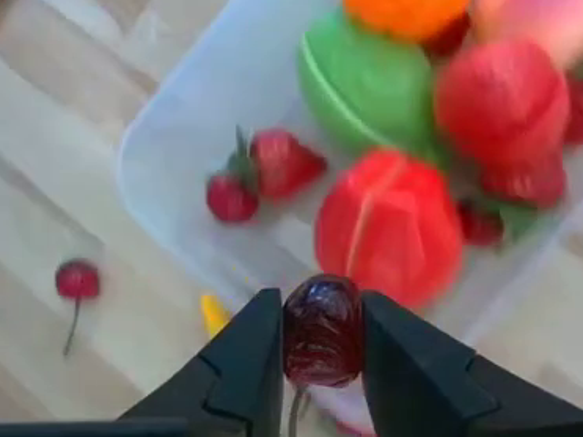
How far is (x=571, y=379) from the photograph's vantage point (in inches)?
8.59

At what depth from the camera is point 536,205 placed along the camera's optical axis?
7.95 inches

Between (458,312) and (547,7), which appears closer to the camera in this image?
(547,7)

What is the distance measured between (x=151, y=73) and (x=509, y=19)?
17.9 centimetres

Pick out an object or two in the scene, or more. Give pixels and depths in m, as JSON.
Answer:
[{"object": "tupperware", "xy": [195, 101], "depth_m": 0.271}]

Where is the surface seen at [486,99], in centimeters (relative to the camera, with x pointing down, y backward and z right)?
(-4.1, -17.9, 6.7)

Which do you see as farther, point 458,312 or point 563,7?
point 458,312

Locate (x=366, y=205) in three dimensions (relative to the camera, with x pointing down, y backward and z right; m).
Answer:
(-0.005, -0.183, 0.027)

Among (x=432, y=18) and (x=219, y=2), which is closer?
(x=432, y=18)

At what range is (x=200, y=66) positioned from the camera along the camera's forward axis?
27.2 cm

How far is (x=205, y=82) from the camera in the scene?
271 mm

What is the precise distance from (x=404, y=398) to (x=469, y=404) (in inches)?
0.74

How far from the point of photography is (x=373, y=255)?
187 millimetres

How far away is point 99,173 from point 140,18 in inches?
3.52

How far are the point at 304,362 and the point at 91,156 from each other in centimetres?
22.4

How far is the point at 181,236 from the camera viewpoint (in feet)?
0.87

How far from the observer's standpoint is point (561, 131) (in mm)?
185

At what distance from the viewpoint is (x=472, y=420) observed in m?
0.06
